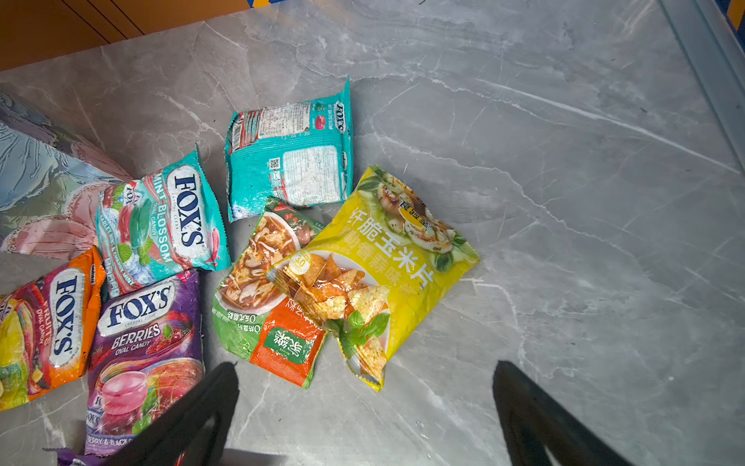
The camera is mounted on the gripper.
**L/R offset to the green-orange packet at (x=266, y=315) from the tips? I need it in centimetres. Format: JSON Positive means left.**
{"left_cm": 9.0}

**How far to the left or right of where the gripper is pointing is the yellow chip bag at (x=387, y=258)? I need it in centimetres. Format: JSON Count left as positive.**
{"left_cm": -2.1}

**After going 22 cm forward, am I still short of the green-orange packet at (x=266, y=315)? Format: JSON**
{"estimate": false}

